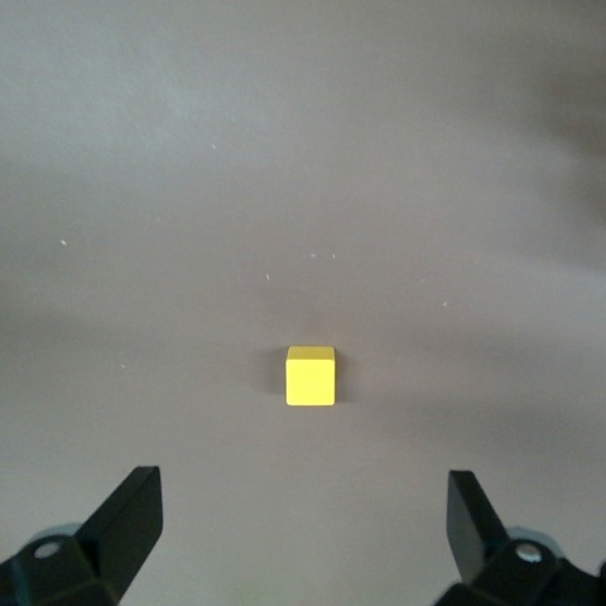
estimated width of the yellow block: 49mm
